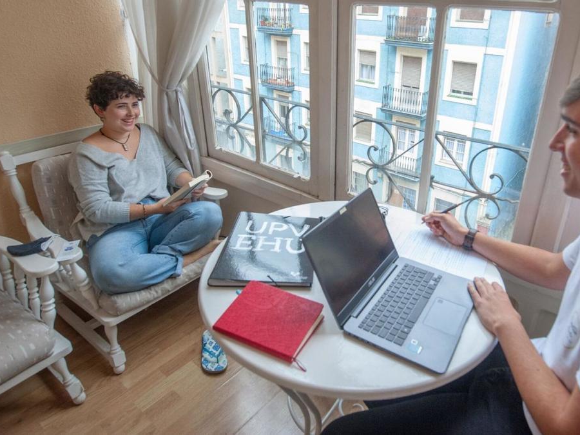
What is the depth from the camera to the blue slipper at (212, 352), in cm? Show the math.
Edge pixels: (208, 330), (208, 374)
Actual size parallel to the image plane: about 18.2 cm
Size in pixels = 374 - 330 = 44 px
Focal length: about 420 px
Depth = focal length * actual size / size in pixels = 420 * 18.2 / 44 = 173.7 cm
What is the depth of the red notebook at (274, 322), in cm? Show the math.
Edge pixels: (231, 303), (310, 336)
Actual size parallel to the image plane: about 19.7 cm
Size in pixels = sqrt((310 - 231)^2 + (336 - 303)^2) = 86 px
Depth = focal length * actual size / size in pixels = 420 * 19.7 / 86 = 96.2 cm
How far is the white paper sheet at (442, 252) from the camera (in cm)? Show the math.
Edge pixels: (389, 231), (492, 265)
Actual size parallel to the image plane: about 32.3 cm
Size in pixels = sqrt((492 - 389)^2 + (265 - 231)^2) = 108 px
Depth = focal length * actual size / size in pixels = 420 * 32.3 / 108 = 125.6 cm
